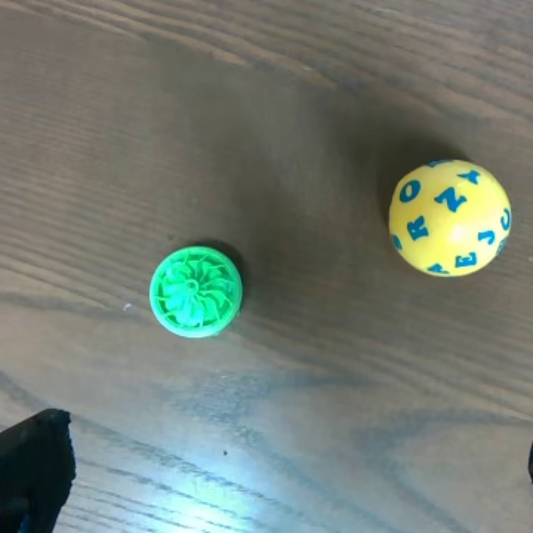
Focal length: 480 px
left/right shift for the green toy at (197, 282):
left 0.054 meters
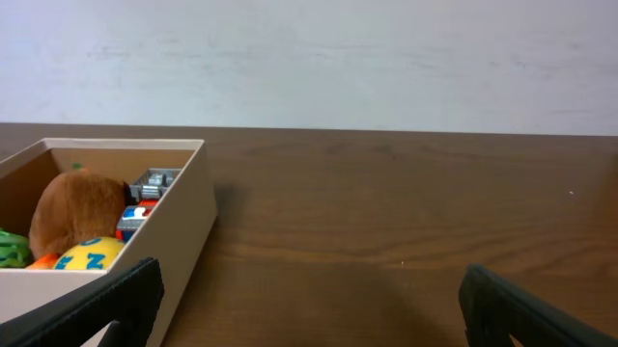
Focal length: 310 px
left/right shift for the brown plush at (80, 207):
left 0.200 meters
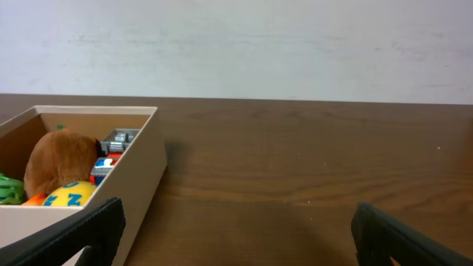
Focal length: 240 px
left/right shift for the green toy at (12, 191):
left 0.240 meters
